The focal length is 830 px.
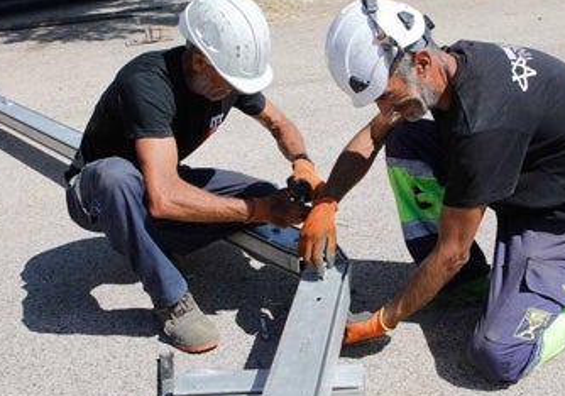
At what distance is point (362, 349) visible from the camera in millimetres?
3092

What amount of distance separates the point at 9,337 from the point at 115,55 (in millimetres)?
5455

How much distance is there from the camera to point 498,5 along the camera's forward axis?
986 centimetres

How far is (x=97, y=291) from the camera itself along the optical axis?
3700 millimetres

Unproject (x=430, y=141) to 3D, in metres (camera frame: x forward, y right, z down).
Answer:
(3.11, 0.56, -0.21)

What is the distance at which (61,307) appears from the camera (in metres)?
3.60

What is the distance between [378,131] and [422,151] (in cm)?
19

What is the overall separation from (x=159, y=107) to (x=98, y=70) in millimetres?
5043

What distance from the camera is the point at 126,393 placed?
2.97m

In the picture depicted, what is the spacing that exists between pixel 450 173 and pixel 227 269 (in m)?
1.52

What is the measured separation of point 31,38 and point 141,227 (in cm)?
733

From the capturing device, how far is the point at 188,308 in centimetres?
319

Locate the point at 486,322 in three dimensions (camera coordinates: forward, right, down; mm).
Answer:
(2816, 689, 419)

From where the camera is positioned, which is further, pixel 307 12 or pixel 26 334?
pixel 307 12

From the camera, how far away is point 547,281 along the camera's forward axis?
9.35ft

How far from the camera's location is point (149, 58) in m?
3.19

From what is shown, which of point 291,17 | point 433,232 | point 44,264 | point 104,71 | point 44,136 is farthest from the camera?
point 291,17

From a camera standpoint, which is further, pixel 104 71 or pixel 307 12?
pixel 307 12

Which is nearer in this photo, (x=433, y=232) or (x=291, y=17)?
(x=433, y=232)

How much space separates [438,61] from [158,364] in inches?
53.8

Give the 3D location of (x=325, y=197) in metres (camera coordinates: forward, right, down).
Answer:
(3.11, 0.16, 0.00)

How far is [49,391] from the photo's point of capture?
3.01 meters

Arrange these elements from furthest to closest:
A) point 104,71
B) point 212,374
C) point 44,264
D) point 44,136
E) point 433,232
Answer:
point 104,71, point 44,136, point 44,264, point 433,232, point 212,374
